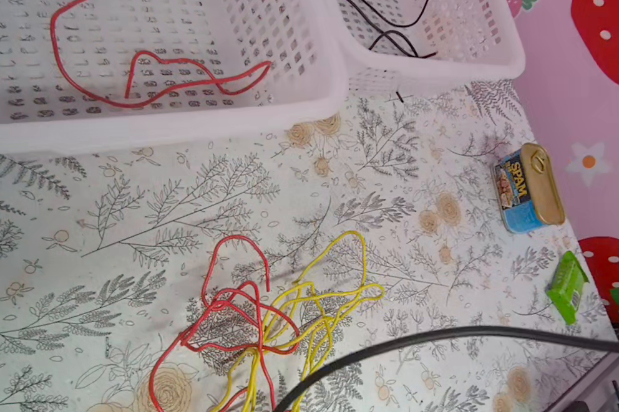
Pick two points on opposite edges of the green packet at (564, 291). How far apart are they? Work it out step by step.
Actual span ≈ 8.1 cm
Edges: (559, 312), (575, 256)
Span in pixels = √((575 − 559)² + (312 − 256)²) = 58 px
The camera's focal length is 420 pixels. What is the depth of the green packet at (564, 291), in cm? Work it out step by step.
Distance from the camera = focal length × actual span ÷ span in pixels = 420 × 8.1 ÷ 58 = 58.7 cm
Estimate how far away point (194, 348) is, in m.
0.31
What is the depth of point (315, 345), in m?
0.36
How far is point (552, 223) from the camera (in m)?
0.51
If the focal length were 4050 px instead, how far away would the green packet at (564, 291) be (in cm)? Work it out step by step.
Distance from the camera = focal length × actual span ÷ span in pixels = 4050 × 8.1 ÷ 58 = 565.6 cm
